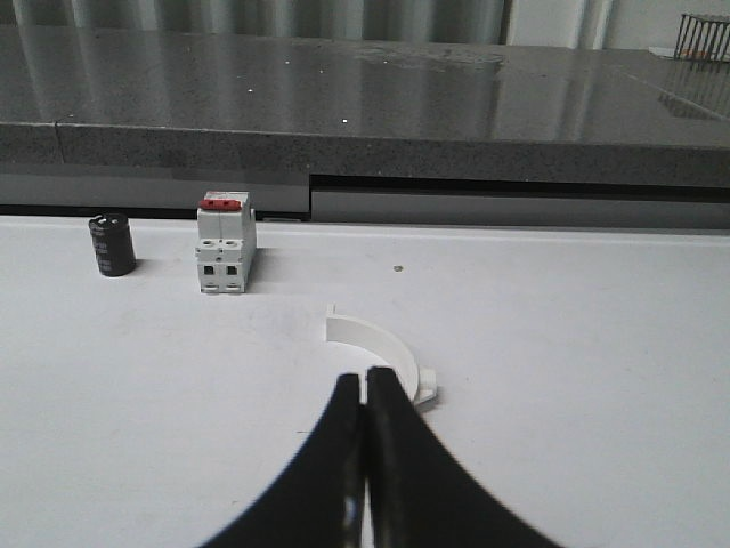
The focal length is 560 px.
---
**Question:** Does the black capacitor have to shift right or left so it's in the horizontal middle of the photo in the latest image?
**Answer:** Right

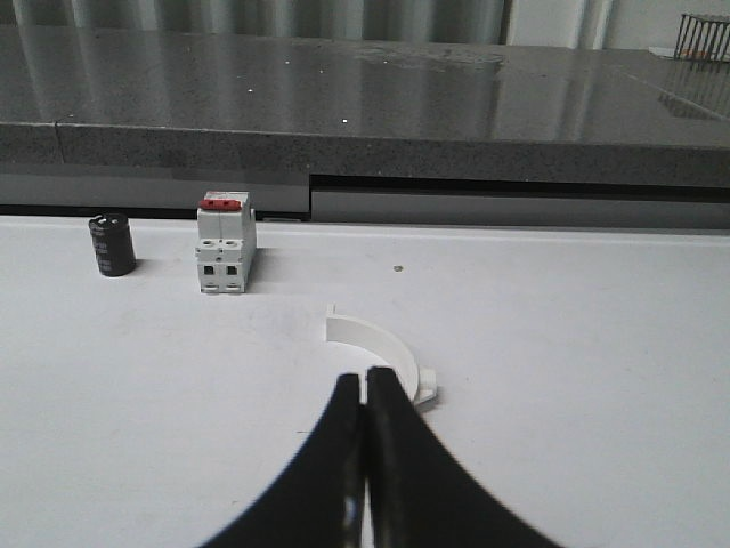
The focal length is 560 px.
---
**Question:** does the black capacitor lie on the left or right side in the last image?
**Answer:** Left

